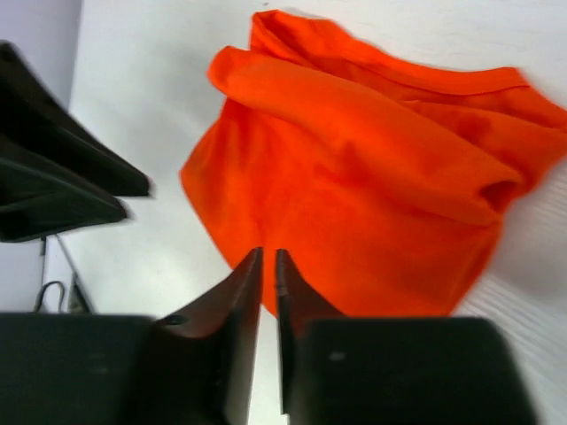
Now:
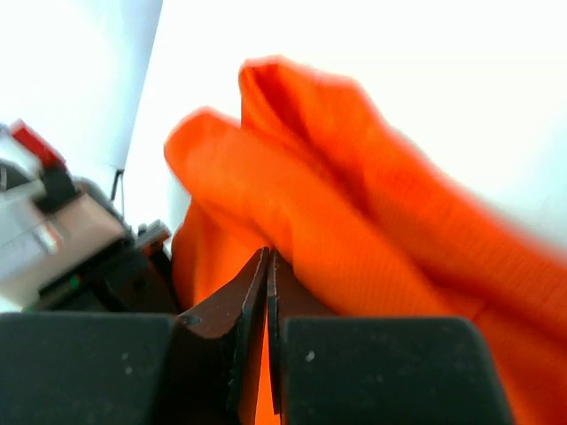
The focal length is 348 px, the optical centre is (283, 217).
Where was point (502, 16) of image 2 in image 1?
out of view
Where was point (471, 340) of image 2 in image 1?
on the gripper
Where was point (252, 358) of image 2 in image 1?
on the gripper
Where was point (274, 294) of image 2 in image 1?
on the gripper
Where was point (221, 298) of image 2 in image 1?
on the gripper
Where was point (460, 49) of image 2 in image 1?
out of view
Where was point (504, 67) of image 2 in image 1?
out of view
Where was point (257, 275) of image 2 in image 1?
on the gripper
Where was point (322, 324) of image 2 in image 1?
on the gripper
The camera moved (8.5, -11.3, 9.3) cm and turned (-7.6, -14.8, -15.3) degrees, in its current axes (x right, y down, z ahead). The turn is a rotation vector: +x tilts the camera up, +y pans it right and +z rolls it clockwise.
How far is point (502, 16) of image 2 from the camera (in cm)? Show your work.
Same point in image 1: out of view, so can't triangulate
Estimated depth ≈ 9.8 cm
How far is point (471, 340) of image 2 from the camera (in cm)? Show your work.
Same point in image 1: it moves with the camera, so can't triangulate
Estimated depth ≈ 3.4 cm
